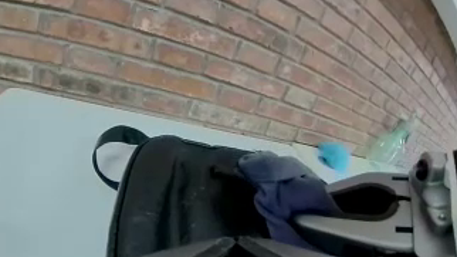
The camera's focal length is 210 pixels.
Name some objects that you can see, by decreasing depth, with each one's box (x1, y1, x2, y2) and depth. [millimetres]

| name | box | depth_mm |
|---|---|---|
| clear green plastic bottle | [368, 114, 419, 170] | 816 |
| blue crumpled object | [318, 142, 351, 173] | 652 |

